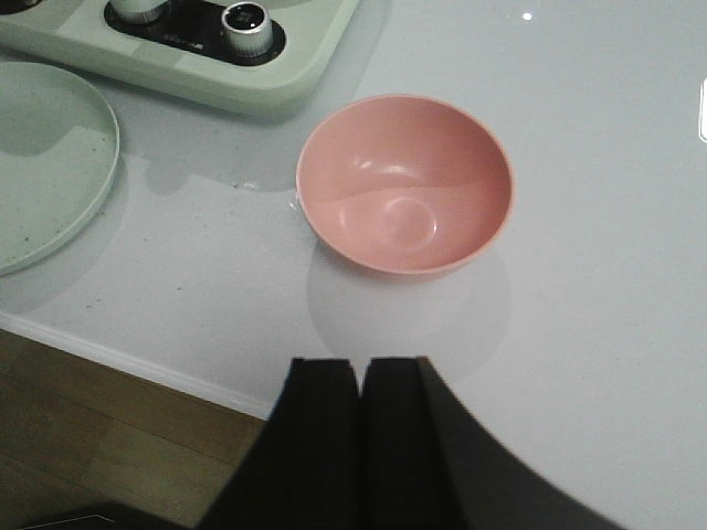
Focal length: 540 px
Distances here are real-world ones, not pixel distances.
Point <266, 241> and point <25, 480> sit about 94 cm from each other.
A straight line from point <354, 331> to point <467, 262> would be 9 cm long.
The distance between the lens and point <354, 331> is 35 cm.
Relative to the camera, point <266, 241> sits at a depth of 38 cm.
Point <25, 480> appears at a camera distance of 102 cm.
